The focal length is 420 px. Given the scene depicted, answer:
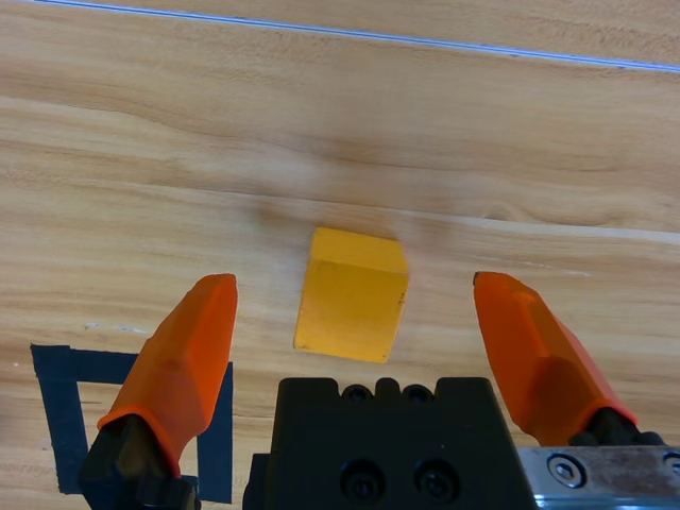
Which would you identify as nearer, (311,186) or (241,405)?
(311,186)

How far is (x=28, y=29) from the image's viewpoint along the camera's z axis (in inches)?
6.22

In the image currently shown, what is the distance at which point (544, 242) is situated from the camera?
0.19 m

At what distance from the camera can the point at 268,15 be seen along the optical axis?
6.15 inches

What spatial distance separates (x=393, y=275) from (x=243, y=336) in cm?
9.2

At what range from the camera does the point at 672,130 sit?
0.17 metres

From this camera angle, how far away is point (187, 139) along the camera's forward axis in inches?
6.80

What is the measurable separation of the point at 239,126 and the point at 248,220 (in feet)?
0.13

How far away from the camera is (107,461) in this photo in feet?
0.24

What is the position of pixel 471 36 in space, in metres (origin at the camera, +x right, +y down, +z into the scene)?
(0.050, -0.087, 0.158)

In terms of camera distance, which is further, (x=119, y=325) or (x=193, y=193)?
(x=119, y=325)

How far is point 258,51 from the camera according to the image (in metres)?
0.16

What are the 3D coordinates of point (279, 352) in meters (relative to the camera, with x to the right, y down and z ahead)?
(-0.030, 0.045, 0.210)

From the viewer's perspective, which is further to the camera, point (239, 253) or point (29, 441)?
point (29, 441)

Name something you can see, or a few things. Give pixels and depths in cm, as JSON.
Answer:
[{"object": "yellow cube", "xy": [351, 294], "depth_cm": 15.6}]

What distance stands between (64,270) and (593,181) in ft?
0.80

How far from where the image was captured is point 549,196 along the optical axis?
181mm

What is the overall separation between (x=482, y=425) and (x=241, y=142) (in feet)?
0.47
